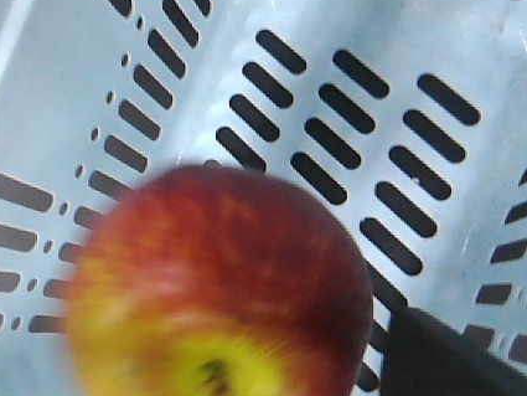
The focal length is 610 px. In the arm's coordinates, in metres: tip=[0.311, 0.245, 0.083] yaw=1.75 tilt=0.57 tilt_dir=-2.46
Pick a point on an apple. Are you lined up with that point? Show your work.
Apple: at (217, 299)
Where the gripper would land: (189, 351)
Offset right in the image ≈ 0.007 m
Offset up in the image ≈ 0.011 m
Image right, in the arm's axes = (cos(yaw), sin(yaw)) = (cos(1.75), sin(1.75)) = (-0.178, 0.984)
Image up, in the arm's axes = (-sin(yaw), cos(yaw)) = (-0.984, -0.178)
Move = offset right × image right + offset up × image up = 0.007 × (-0.178, 0.984) + 0.011 × (-0.984, -0.178) = (-0.012, 0.005) m
Goal = tip + move = (0.311, 0.245) + (-0.012, 0.005) = (0.299, 0.250) m
Distance to move = √((-0.012)² + 0.005²) = 0.013 m
Lined up (within 0.02 m)? 0.013 < 0.02, so yes
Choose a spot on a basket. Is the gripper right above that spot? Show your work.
Basket: at (377, 65)
Where the gripper would land: (189, 351)
Offset right in the image ≈ 0.045 m
Offset up in the image ≈ 0.119 m
Image right, in the arm's axes = (cos(yaw), sin(yaw)) = (cos(1.75), sin(1.75)) = (-0.178, 0.984)
Image up, in the arm's axes = (-sin(yaw), cos(yaw)) = (-0.984, -0.178)
Move = offset right × image right + offset up × image up = 0.045 × (-0.178, 0.984) + 0.119 × (-0.984, -0.178) = (-0.125, 0.023) m
Goal = tip + move = (0.311, 0.245) + (-0.125, 0.023) = (0.186, 0.268) m
Distance to move = √((-0.125)² + 0.023²) = 0.127 m
Lined up (within 0.02 m)? 0.127 ≥ 0.02, so no
